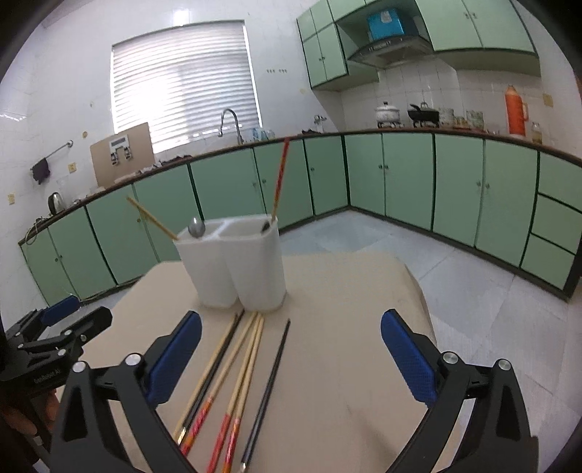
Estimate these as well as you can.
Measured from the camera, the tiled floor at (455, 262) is 1.09 m away.
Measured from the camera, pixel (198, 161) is 1.37 m away.
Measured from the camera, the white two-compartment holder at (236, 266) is 0.28 m away.
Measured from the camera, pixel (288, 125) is 2.11 m away.
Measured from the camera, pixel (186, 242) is 0.27 m away.
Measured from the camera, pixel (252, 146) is 1.51 m away.
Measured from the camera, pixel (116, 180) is 1.28 m away.
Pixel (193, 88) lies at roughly 1.55 m from the camera.
